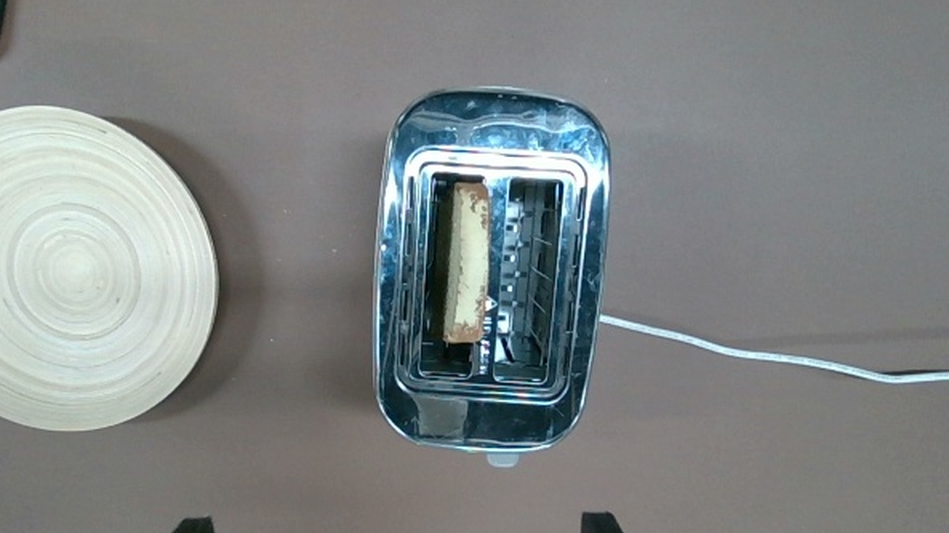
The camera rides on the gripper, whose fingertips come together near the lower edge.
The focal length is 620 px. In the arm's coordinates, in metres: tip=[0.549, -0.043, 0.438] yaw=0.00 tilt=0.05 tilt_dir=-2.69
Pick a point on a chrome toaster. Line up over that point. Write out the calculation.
Chrome toaster: at (399, 242)
Going straight down, the gripper lands at: (438, 329)
Error right in the image ≈ -0.025 m
Error up in the image ≈ 0.063 m
Image right, in the arm's axes = (cos(yaw), sin(yaw)) = (cos(0.00), sin(0.00)) = (1.000, 0.000)
Image up, in the arm's axes = (-sin(yaw), cos(yaw)) = (0.000, 1.000)
Move = error right × image right + error up × image up = -0.025 × (1.000, 0.000) + 0.063 × (0.000, 1.000) = (-0.025, 0.063) m
New position = tip + move = (0.549, -0.043) + (-0.025, 0.063) = (0.524, 0.020) m
Distance to move = √((-0.025)² + 0.063²) = 0.068 m
Already lined up (within 0.02 m)? 0.068 ≥ 0.02, so no
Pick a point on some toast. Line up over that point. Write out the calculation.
Toast: at (468, 258)
Going straight down, the gripper lands at: (438, 329)
Error right in the image ≈ 0.021 m
Error up in the image ≈ 0.055 m
Image right, in the arm's axes = (cos(yaw), sin(yaw)) = (cos(0.00), sin(0.00)) = (1.000, 0.000)
Image up, in the arm's axes = (-sin(yaw), cos(yaw)) = (0.000, 1.000)
Move = error right × image right + error up × image up = 0.021 × (1.000, 0.000) + 0.055 × (0.000, 1.000) = (0.021, 0.055) m
New position = tip + move = (0.549, -0.043) + (0.021, 0.055) = (0.570, 0.012) m
Distance to move = √(0.021² + 0.055²) = 0.059 m
Already lined up (within 0.02 m)? 0.059 ≥ 0.02, so no
